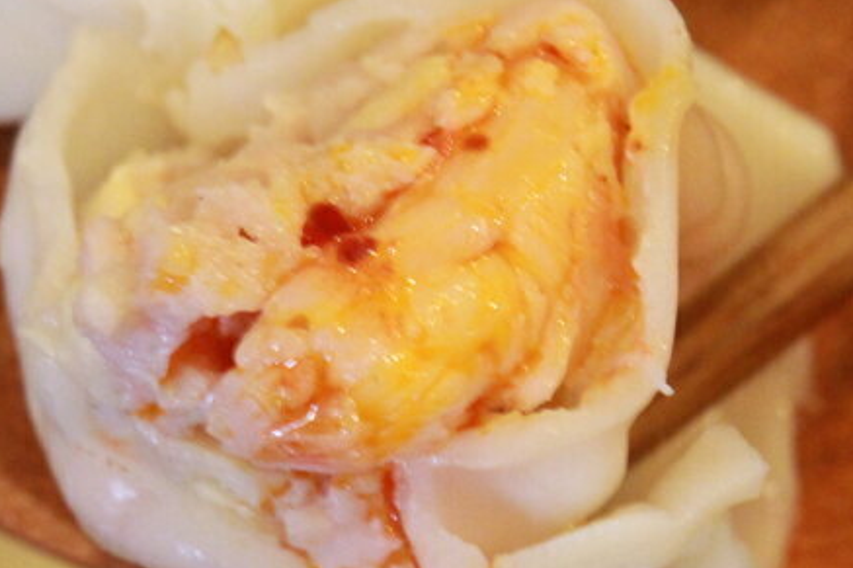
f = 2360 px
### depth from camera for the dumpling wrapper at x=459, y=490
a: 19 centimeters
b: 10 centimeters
b

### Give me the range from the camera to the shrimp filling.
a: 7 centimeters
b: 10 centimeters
b

